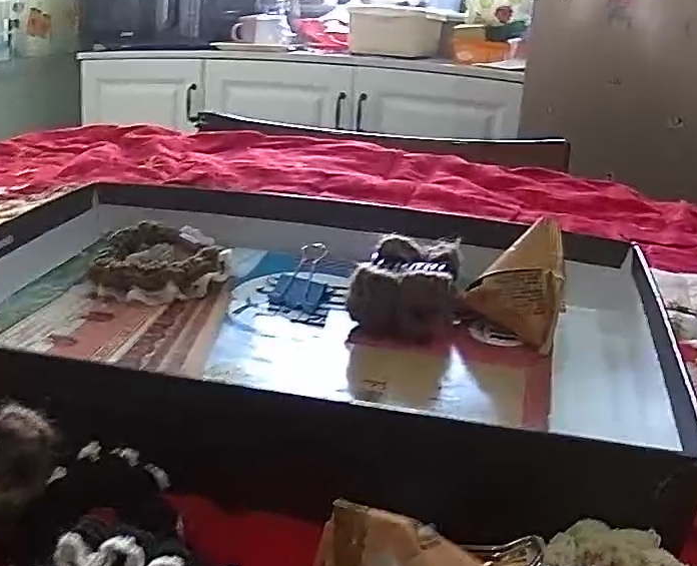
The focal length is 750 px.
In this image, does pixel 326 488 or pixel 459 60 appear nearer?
pixel 326 488

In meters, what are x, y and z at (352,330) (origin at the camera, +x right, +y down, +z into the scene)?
(0.002, 0.021, 0.334)

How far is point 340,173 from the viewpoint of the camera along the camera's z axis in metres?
0.611

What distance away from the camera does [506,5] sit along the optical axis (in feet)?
6.335

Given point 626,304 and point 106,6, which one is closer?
point 626,304

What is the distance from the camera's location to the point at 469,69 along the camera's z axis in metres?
1.832

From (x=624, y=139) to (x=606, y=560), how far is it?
1369mm

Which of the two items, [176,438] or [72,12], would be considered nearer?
[176,438]

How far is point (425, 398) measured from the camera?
0.278 m

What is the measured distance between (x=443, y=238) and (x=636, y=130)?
1.151 m

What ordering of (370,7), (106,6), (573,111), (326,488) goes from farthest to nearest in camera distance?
(106,6)
(370,7)
(573,111)
(326,488)

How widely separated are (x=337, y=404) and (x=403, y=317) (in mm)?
126

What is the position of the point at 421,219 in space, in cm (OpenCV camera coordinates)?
(3.9, -3.5, 40.3)

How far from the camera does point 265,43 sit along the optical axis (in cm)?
207.8

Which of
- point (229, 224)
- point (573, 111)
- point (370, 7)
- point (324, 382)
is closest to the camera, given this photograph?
point (324, 382)

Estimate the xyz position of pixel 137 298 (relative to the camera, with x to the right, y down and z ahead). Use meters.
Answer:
(-0.102, 0.005, 0.353)

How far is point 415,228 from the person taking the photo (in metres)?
0.404

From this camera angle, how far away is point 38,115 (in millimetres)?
2257

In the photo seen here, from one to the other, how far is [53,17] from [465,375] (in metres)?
2.358

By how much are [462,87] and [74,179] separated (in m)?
1.401

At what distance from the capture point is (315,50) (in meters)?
1.981

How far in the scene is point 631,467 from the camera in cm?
18.4

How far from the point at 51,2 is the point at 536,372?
7.764 feet
